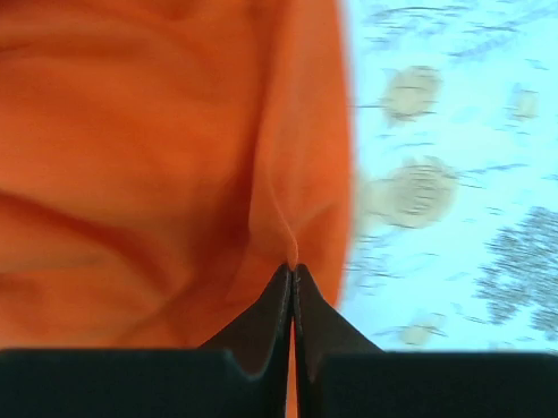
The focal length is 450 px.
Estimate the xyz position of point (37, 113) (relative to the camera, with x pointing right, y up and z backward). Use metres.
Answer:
(-0.076, 0.030, -0.143)

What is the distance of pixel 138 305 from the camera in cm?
16.9

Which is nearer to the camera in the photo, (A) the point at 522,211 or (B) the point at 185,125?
(B) the point at 185,125

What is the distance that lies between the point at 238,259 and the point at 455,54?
0.11m

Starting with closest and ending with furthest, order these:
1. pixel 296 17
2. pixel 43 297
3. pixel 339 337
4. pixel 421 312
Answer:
pixel 339 337, pixel 296 17, pixel 43 297, pixel 421 312

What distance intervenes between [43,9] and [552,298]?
0.747 ft

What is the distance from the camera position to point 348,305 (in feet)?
0.61

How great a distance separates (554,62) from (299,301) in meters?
0.13

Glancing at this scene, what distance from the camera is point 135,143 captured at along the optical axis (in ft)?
0.49

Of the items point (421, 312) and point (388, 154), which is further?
point (421, 312)

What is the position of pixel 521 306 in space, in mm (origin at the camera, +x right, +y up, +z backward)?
(110, -44, -196)

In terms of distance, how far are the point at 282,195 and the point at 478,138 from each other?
7.7 cm

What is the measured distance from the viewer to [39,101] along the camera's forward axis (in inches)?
5.62

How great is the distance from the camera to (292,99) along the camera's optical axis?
15.0 cm

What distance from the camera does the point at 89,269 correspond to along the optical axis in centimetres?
16.2

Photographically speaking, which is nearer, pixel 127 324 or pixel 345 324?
pixel 345 324

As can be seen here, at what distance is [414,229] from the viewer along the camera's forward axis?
0.581 ft

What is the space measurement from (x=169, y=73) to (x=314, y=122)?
0.167 ft

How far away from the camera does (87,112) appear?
5.73 inches

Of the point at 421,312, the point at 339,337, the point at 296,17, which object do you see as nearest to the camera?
the point at 339,337

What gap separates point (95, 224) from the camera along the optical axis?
0.16 m

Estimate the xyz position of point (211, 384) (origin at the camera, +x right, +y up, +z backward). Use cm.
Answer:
(-0.5, -1.4, -3.5)

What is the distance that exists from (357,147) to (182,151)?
63 millimetres
